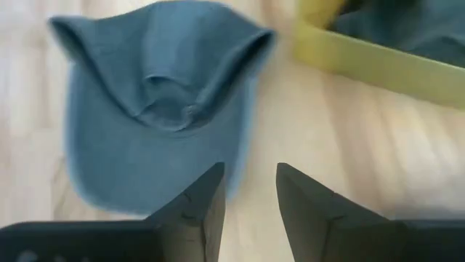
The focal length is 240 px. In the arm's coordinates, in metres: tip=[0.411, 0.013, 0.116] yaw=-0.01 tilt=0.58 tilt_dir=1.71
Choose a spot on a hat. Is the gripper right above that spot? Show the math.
Hat: at (152, 109)
Where the gripper would land: (253, 178)
Gap right in the picture ≈ -0.099 m
Gap up in the picture ≈ 0.066 m
Picture right, in the arm's axes = (cos(yaw), sin(yaw)) = (cos(-0.01), sin(-0.01)) = (1.000, -0.010)
Picture up, in the arm's axes = (-sin(yaw), cos(yaw)) = (0.010, 1.000)
Move = gap right · picture right + gap up · picture up = -0.099 · (1.000, -0.010) + 0.066 · (0.010, 1.000) = (-0.098, 0.067) m
Target = tip + move = (0.411, 0.013) + (-0.098, 0.067) = (0.313, 0.080) m
Length of the move = √((-0.098)² + 0.067²) = 0.119 m
Lined up (within 0.02 m)? 0.119 ≥ 0.02, so no
